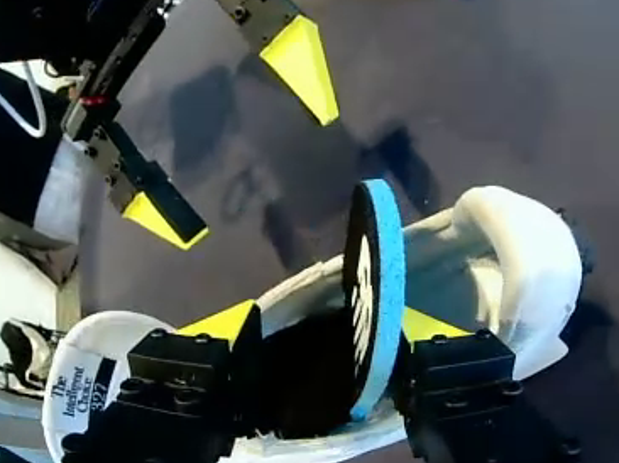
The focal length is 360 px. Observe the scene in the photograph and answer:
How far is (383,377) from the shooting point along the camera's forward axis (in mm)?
87

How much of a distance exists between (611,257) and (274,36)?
20.0 centimetres

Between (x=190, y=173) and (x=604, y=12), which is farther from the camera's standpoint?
(x=190, y=173)

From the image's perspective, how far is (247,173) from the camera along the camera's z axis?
1.064 ft

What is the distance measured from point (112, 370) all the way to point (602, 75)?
315mm

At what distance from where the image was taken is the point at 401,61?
256mm

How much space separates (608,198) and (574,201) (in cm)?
2.2

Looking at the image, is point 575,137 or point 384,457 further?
point 384,457

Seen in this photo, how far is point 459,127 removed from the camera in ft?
0.71

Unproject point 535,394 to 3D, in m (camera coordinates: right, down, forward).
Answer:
(0.119, 0.095, 0.152)

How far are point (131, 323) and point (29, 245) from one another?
3.37 meters

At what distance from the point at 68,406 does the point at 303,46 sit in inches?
6.17

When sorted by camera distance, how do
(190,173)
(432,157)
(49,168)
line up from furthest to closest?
(49,168) > (190,173) > (432,157)

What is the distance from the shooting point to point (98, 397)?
4.46 inches

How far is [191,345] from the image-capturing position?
0.288ft

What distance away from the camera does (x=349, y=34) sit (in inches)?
11.74

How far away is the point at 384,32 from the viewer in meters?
0.27

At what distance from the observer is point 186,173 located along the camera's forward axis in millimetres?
387

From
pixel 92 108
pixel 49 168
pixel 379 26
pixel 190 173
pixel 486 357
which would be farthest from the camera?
pixel 49 168

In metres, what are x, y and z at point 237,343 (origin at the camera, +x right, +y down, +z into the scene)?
(-0.020, 0.032, 0.096)

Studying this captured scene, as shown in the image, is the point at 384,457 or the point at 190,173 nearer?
the point at 384,457

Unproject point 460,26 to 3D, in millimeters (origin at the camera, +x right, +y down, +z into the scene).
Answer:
(122, -160, 231)

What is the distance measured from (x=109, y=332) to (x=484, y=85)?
0.26m
